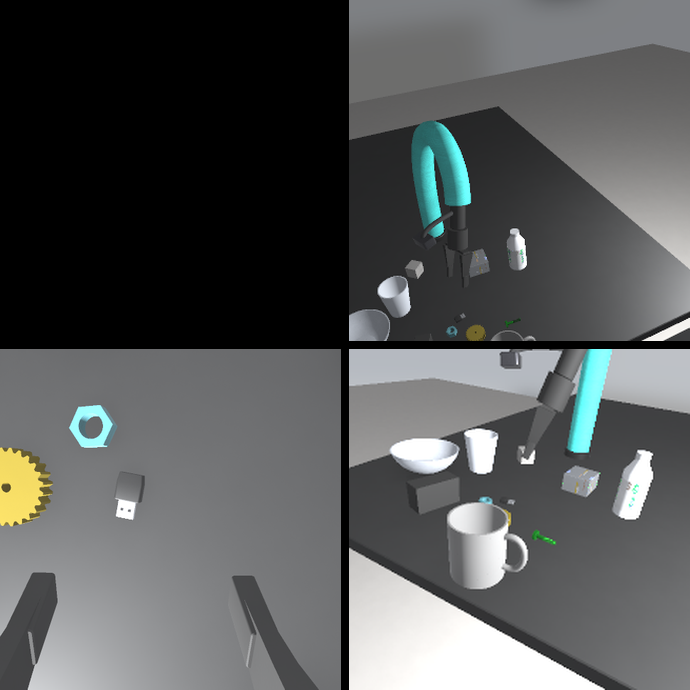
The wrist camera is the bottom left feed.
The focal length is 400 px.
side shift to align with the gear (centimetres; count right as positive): -9.1
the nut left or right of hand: left
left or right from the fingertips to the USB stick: left
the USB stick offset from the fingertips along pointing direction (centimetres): 10.8
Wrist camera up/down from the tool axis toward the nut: up
